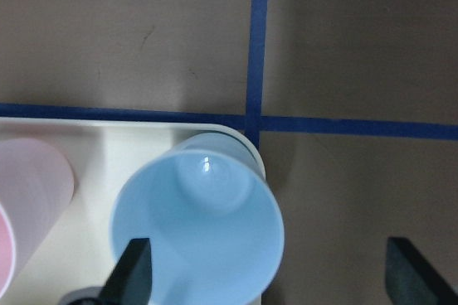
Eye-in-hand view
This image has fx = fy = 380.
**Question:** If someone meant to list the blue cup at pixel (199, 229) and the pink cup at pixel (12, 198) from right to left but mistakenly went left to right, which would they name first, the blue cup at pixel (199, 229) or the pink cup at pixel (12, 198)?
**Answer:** The pink cup

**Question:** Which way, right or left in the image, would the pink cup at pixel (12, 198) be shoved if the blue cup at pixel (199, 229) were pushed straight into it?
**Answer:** Left

